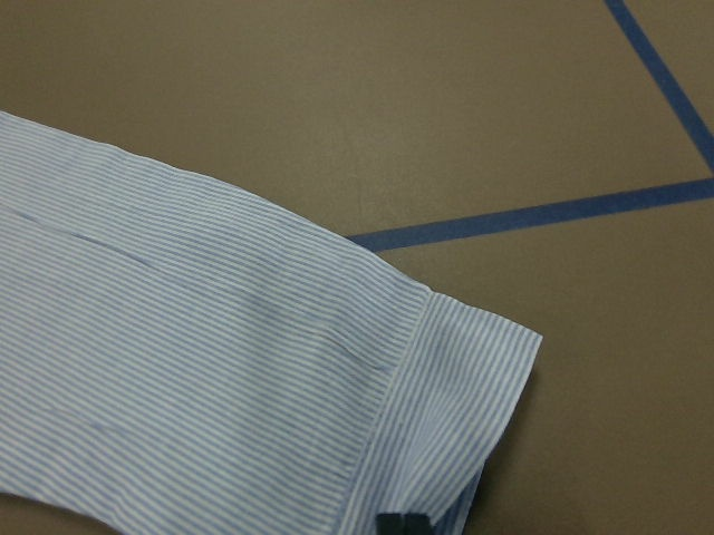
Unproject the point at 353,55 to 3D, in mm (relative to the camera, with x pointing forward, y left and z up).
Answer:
(284, 3, 116)

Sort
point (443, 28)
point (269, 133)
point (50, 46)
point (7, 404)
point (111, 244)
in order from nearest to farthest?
point (7, 404)
point (111, 244)
point (269, 133)
point (443, 28)
point (50, 46)

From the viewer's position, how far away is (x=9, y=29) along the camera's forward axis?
326 mm

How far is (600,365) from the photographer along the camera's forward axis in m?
0.186

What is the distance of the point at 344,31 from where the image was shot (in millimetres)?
294

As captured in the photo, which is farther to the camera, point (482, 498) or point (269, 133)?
point (269, 133)

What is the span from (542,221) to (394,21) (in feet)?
0.506

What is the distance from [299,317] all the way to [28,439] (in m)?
0.108

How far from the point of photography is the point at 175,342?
0.205 metres

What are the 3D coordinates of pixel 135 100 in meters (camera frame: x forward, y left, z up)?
(0.280, 0.121, 0.090)

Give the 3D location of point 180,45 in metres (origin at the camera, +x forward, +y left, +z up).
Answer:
(0.302, 0.104, 0.129)

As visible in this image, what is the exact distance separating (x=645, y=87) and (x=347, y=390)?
0.680 feet

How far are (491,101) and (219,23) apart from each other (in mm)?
171

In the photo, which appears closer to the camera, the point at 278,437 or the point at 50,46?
the point at 278,437

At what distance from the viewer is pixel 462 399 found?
0.580ft

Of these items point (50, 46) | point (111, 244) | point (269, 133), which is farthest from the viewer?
point (50, 46)

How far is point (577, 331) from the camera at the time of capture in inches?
7.59

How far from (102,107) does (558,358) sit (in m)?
0.260

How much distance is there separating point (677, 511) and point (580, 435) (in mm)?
34

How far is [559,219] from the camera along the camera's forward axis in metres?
0.218

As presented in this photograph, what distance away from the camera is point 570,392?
0.596 ft

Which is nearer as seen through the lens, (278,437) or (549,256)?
(278,437)

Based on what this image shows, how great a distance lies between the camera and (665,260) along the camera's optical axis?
20.5cm
